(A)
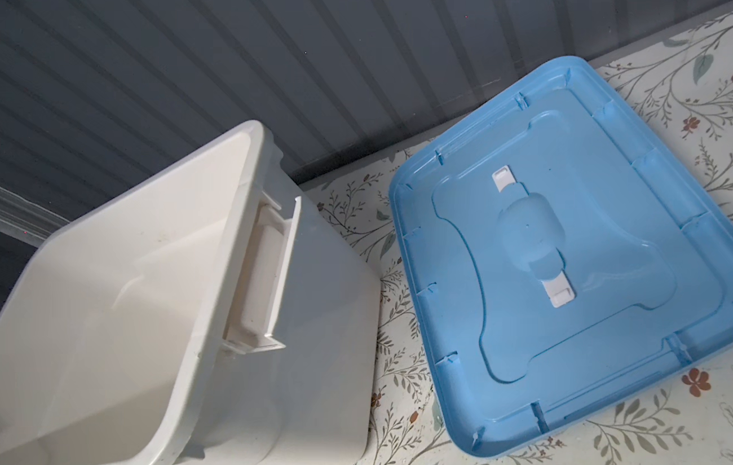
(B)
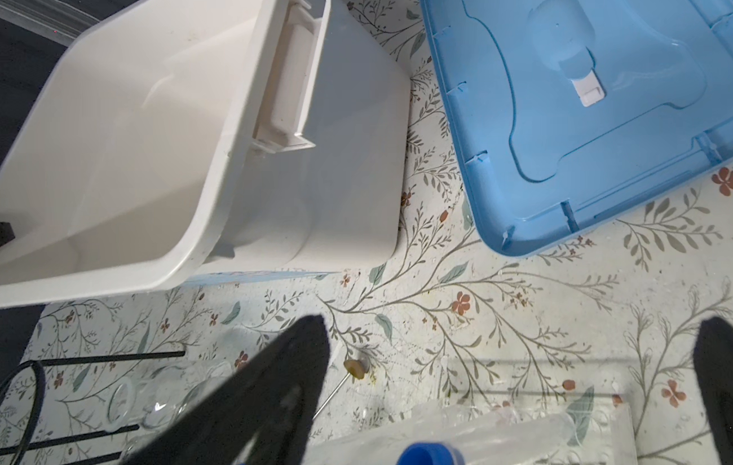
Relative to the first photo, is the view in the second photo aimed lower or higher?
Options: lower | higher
lower

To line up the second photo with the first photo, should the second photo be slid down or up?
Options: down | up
down

